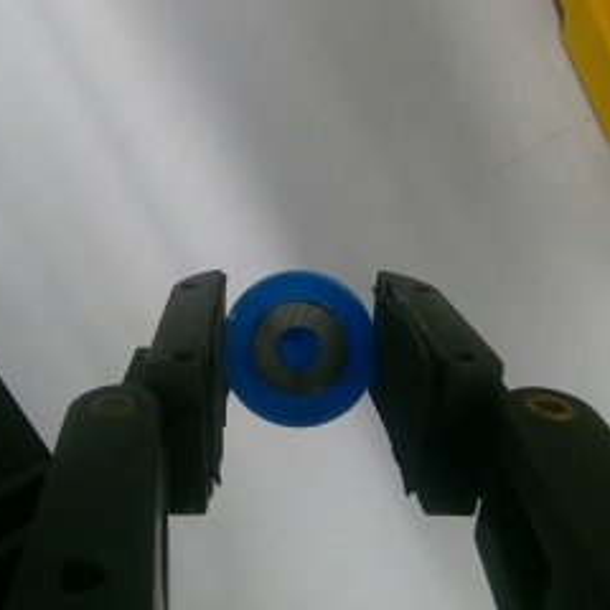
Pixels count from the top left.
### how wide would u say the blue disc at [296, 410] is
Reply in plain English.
I'd put it at 0.023 m.

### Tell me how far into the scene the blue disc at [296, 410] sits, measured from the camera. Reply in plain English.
It's roughly 0.089 m from the lens.

